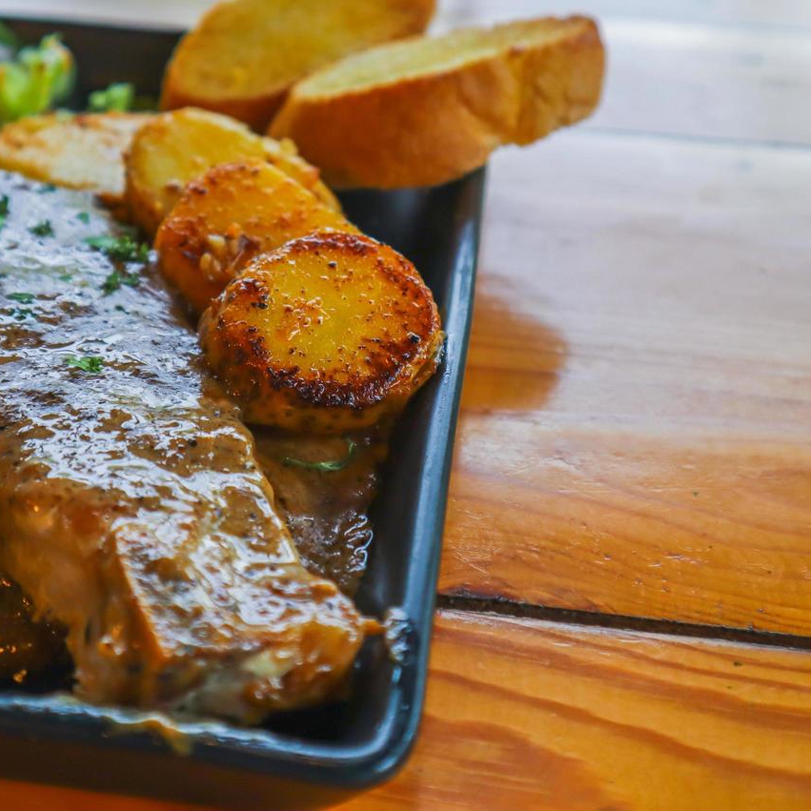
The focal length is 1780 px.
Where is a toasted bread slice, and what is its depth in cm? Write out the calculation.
Pixel: (444, 101)
Edge pixels: (273, 135), (601, 59)
Size in pixels = sqrt((601 - 273)^2 + (135 - 59)^2) = 337 px
True size: about 7.5 cm
Depth = focal length * true size / size in pixels = 1780 * 7.5 / 337 = 39.6 cm
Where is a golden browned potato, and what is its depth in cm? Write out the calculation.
Pixel: (322, 335)
Edge pixels: (205, 352), (437, 315)
Size in pixels = sqrt((437 - 205)^2 + (352 - 315)^2) = 235 px
True size: about 4.2 cm
Depth = focal length * true size / size in pixels = 1780 * 4.2 / 235 = 31.8 cm
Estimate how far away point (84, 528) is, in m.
0.28
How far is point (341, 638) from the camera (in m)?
0.28
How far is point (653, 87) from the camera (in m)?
0.50
